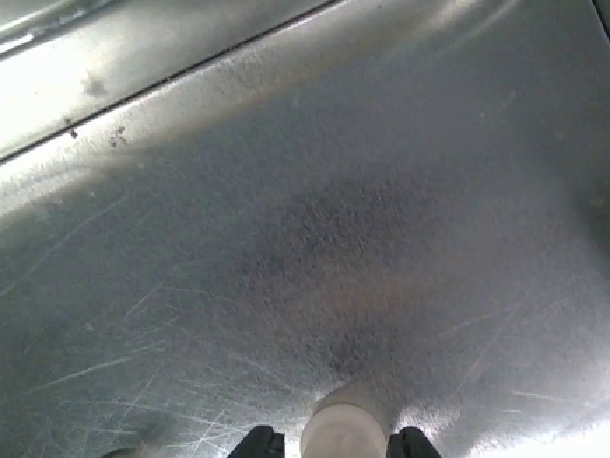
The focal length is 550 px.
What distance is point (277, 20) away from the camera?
0.369 feet

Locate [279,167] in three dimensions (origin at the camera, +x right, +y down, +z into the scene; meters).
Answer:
(-0.005, -0.013, 0.115)

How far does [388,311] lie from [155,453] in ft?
0.194

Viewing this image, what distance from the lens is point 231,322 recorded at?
116 millimetres

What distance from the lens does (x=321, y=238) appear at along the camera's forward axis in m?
0.115

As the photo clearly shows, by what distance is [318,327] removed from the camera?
0.115m

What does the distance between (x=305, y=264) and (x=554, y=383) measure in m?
0.058

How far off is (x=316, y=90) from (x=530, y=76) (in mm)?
44

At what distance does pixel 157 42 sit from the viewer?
0.325 feet

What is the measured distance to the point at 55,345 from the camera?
0.119 meters

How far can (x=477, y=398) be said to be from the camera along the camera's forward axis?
0.112m

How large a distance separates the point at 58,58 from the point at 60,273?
0.050 meters

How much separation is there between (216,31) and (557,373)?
96mm

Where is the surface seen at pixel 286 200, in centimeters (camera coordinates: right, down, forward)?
(-0.4, -0.6, 11.5)

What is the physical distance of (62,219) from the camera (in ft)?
0.391

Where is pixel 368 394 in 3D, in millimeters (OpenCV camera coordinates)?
(14, 35, 114)

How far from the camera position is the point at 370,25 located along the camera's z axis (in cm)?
11.3

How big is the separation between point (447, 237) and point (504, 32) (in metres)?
0.043
